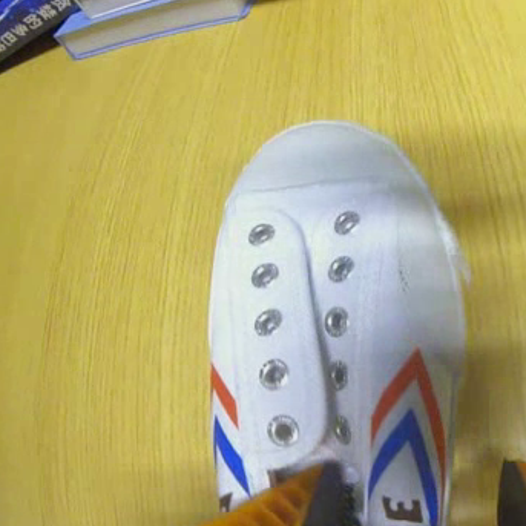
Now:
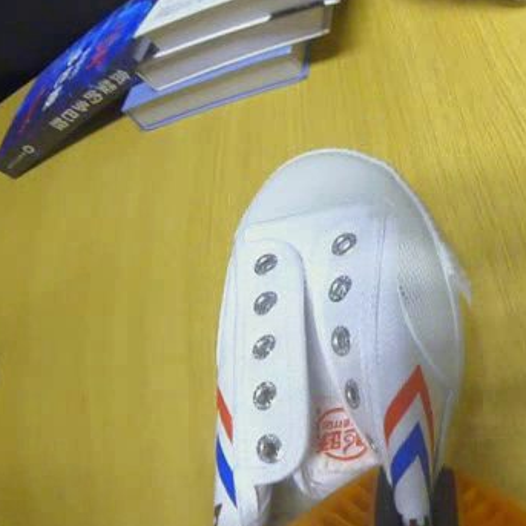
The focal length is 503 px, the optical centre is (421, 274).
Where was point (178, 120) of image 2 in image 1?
[109, 51]
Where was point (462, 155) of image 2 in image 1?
[387, 115]
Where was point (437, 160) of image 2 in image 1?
[358, 117]
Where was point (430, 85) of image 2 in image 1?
[373, 37]
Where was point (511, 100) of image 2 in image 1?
[460, 62]
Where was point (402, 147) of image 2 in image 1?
[322, 100]
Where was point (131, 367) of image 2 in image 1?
out of view
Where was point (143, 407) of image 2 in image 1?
[1, 362]
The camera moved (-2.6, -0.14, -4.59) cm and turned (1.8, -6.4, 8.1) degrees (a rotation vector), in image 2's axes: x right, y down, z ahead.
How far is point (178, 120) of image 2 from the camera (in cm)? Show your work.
Same point in image 1: (109, 51)
Lens distortion: too large to triangulate
Depth ≈ 37.8 cm
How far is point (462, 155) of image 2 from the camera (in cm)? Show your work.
Same point in image 1: (387, 115)
Lens distortion: too large to triangulate
Depth ≈ 28.8 cm
